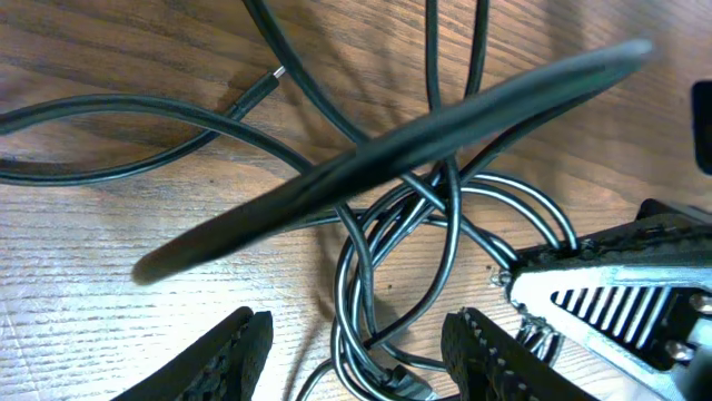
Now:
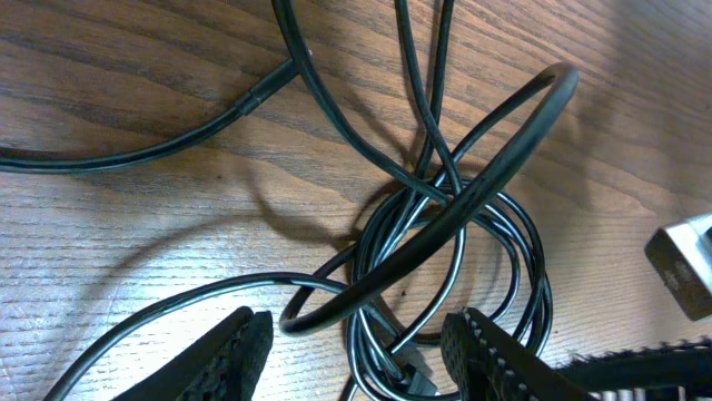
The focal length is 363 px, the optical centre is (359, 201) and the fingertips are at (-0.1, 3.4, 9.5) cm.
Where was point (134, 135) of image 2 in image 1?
[136, 146]
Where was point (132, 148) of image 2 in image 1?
[135, 158]
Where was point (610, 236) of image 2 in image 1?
[592, 229]
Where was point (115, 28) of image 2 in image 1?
[116, 52]
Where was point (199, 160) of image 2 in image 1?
[193, 167]
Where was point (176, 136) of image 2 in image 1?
[174, 146]
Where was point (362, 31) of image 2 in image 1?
[337, 45]
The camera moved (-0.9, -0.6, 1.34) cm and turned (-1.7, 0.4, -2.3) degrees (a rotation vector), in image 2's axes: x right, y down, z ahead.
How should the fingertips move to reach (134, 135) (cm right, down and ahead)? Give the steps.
Same point in image 1: (136, 146)
Lens distortion: small
With the camera's turn undone = (136, 146) rotated by (1.7, -0.4, 2.3) degrees = (134, 126)
Disparity in y = 126 - 135 = -9 px, too small to triangulate
Depth by eye ~ 11.5 cm
Right of the camera = (x - centre x) * depth / focal length = (134 - 359) * 11.5 / 363 = -7.1 cm
Down from the camera = (y - centre y) * depth / focal length = (135 - 201) * 11.5 / 363 = -2.1 cm
From the fingertips = (right, down, depth) - fingertips = (-7.1, -2.1, 11.5) - (-0.1, 3.4, 9.5) = (-7.0, -5.5, 2.0) cm
Is that point where the fingertips would close? no
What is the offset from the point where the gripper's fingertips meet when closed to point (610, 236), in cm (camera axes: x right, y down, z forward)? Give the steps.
Same point in image 1: (592, 229)
Lens distortion: small
With the camera's turn undone = (592, 229) rotated by (1.7, -0.4, 2.3) degrees = (587, 227)
Disparity in x = 587 - 610 = -23 px
Pixels from centre = 587 - 359 = 228 px
Depth = (focal length * move right - pixels from centre * move ahead) / disparity = (363 * (-0.9) - 228 * 1.34) / (-23) = (-326.7 - 305.52) / (-23) = -632.22 / (-23) = 27.5 cm
Right of the camera ~ 19.3 cm
Down from the camera ~ 2.7 cm
From the fingertips = (right, down, depth) - fingertips = (19.3, 2.7, 27.5) - (-0.1, 3.4, 9.5) = (19.4, -0.7, 18.0) cm
Is that point where the fingertips would close? no
